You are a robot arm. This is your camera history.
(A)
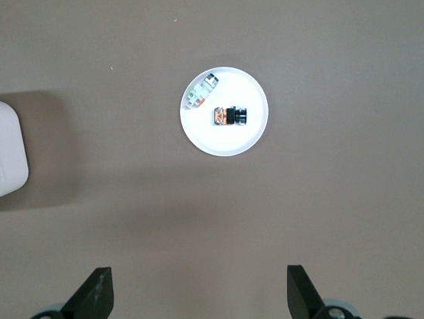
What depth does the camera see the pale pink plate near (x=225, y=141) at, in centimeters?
around 64.3cm
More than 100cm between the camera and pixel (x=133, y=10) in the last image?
no
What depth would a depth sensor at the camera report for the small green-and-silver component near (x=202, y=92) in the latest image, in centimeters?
around 60.1cm
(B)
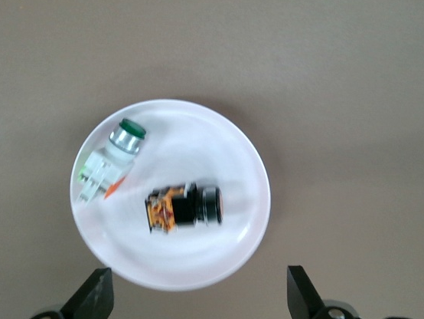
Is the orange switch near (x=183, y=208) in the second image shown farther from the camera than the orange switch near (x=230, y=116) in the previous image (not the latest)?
no
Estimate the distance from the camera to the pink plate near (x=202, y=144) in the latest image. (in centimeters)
around 27.3cm
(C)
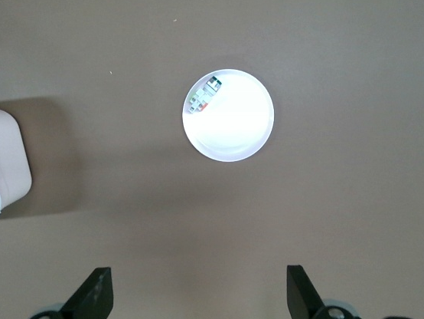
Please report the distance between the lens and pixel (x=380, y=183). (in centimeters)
around 61.9cm
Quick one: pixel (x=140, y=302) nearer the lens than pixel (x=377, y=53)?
no
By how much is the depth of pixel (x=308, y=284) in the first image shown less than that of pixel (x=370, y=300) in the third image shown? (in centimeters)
54.5cm
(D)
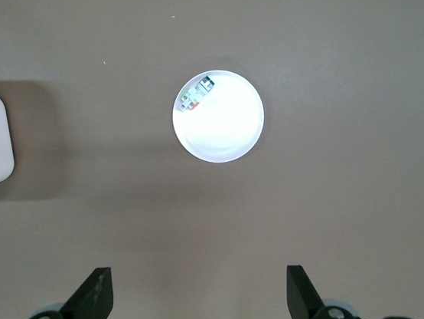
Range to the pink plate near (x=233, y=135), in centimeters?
around 61.7cm
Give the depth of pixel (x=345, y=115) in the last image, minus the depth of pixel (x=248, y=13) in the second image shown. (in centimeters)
35.2cm
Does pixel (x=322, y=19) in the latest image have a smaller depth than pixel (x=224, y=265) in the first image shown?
yes
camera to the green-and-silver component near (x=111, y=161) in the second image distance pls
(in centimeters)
around 25.3cm
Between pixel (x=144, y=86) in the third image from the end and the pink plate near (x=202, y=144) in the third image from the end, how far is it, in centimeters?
around 7.3cm
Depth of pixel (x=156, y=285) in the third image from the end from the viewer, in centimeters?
around 29.7cm
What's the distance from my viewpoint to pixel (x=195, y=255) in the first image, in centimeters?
around 68.2cm
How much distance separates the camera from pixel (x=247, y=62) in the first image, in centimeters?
around 62.2cm
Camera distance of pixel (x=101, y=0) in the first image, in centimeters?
around 61.8cm
